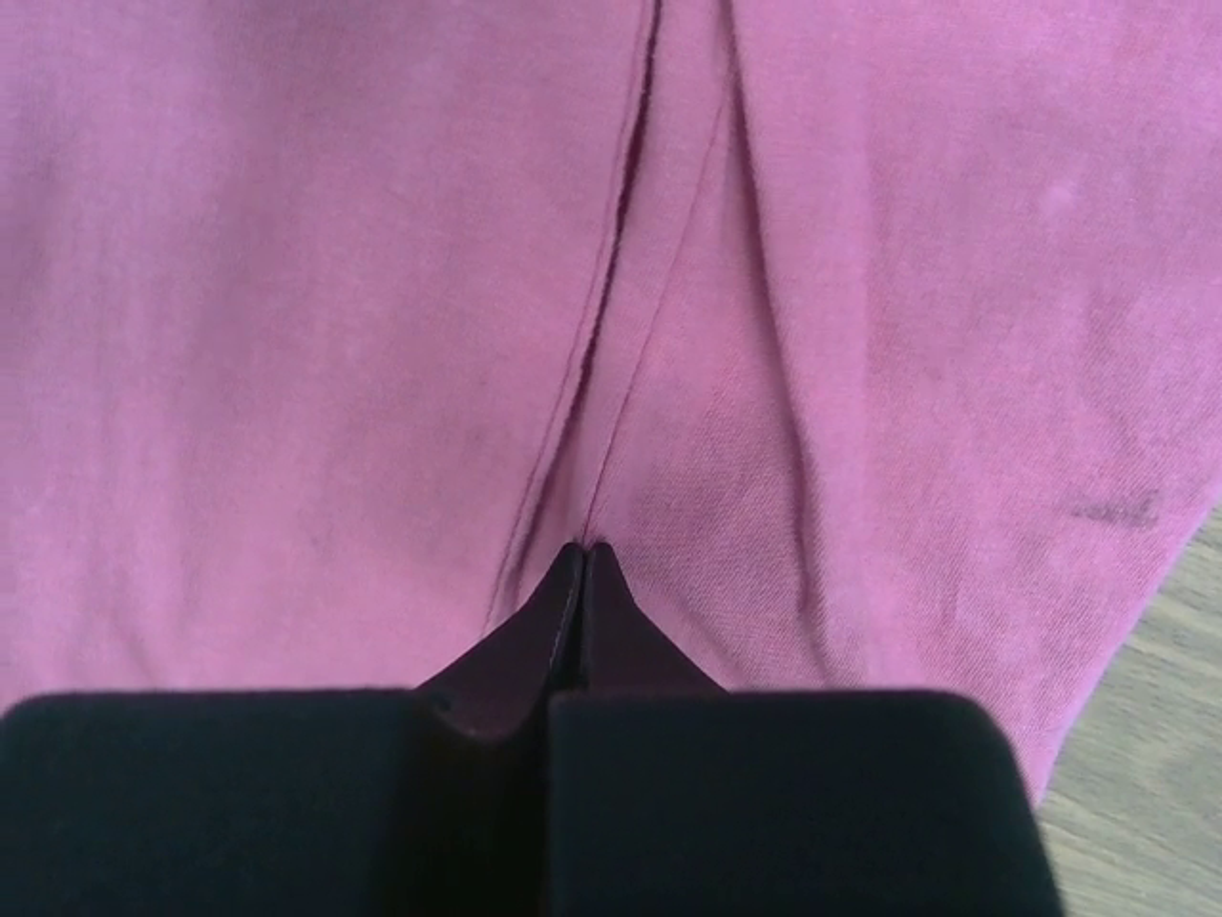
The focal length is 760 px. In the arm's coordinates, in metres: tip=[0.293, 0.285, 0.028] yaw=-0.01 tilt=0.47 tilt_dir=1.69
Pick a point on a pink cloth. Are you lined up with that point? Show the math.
Pink cloth: pixel (888, 434)
Where the gripper would land: (593, 534)
Error right in the image ≈ 0.058 m
Error up in the image ≈ 0.023 m
Image right, in the arm's axes = (cos(yaw), sin(yaw)) = (cos(-0.01), sin(-0.01)) = (1.000, -0.010)
Image up, in the arm's axes = (-sin(yaw), cos(yaw)) = (0.010, 1.000)
Move = error right × image right + error up × image up = 0.058 × (1.000, -0.010) + 0.023 × (0.010, 1.000) = (0.058, 0.022) m
Target = tip + move = (0.293, 0.285) + (0.058, 0.022) = (0.351, 0.307) m
Distance to move = √(0.058² + 0.022²) = 0.062 m
Lined up (within 0.02 m)? 0.062 ≥ 0.02, so no
